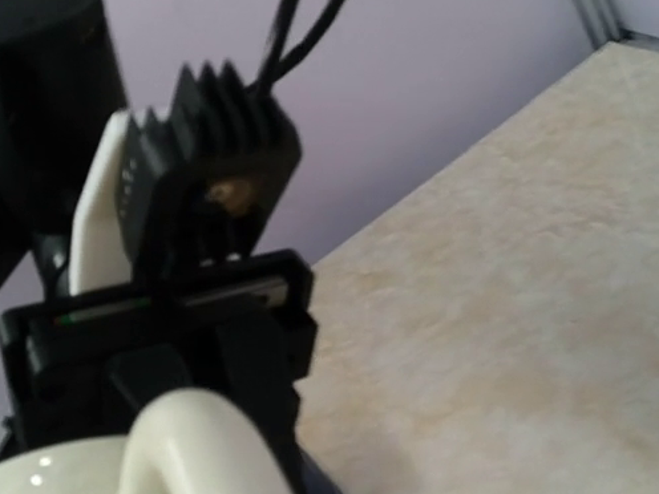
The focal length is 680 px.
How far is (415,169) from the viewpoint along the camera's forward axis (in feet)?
2.559

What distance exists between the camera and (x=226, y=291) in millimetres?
203

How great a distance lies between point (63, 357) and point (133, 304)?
0.028 m

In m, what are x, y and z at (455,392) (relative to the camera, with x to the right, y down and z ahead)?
(0.094, 0.108, 0.498)

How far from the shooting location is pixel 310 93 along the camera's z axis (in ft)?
2.310

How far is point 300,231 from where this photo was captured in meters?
0.760

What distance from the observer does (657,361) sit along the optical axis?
1.381 feet

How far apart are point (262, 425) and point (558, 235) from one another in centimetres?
44.5

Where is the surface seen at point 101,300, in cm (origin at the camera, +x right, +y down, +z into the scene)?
(-6.5, 1.6, 18.7)

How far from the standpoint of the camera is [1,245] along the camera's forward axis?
0.263 meters

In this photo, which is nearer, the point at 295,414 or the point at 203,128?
the point at 203,128

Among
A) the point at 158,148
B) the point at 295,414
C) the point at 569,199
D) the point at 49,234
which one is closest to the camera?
the point at 158,148

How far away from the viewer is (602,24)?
2.548 feet

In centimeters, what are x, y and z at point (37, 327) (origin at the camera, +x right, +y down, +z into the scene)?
(-7.9, 2.2, 17.5)

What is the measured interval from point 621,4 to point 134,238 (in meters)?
0.774

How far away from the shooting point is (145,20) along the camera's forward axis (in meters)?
0.619

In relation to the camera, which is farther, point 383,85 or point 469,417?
point 383,85

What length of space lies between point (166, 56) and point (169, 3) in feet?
0.170

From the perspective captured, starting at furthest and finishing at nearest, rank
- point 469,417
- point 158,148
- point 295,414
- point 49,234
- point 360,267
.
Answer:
point 360,267, point 469,417, point 49,234, point 295,414, point 158,148

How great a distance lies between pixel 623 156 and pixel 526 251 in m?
0.134

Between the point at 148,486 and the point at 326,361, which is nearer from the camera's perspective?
the point at 148,486

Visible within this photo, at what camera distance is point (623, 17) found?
30.16 inches

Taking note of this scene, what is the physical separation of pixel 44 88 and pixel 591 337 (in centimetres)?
39.9
